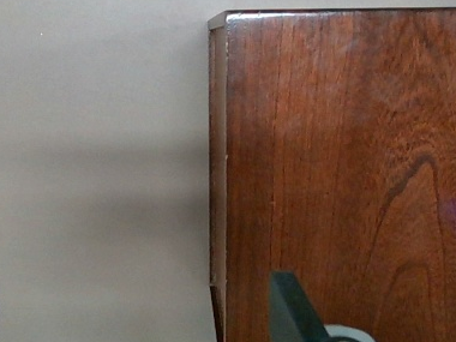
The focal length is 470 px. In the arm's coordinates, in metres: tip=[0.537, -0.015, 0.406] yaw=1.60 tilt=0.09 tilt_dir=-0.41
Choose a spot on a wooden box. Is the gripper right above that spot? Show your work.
Wooden box: pixel (381, 175)
Where the gripper would land: (166, 102)
Offset right in the image ≈ 0.175 m
Offset up in the image ≈ -0.029 m
Image right, in the arm's axes = (cos(yaw), sin(yaw)) = (cos(1.60), sin(1.60)) = (-0.029, 1.000)
Image up, in the arm's axes = (-sin(yaw), cos(yaw)) = (-1.000, -0.029)
Move = offset right · image right + offset up · image up = 0.175 · (-0.029, 1.000) + (-0.029) · (-1.000, -0.029) = (0.024, 0.176) m
Goal = tip + move = (0.537, -0.015) + (0.024, 0.176) = (0.561, 0.161) m
Distance to move = √(0.024² + 0.176²) = 0.178 m
Lined up (within 0.02 m)? 0.178 ≥ 0.02, so no
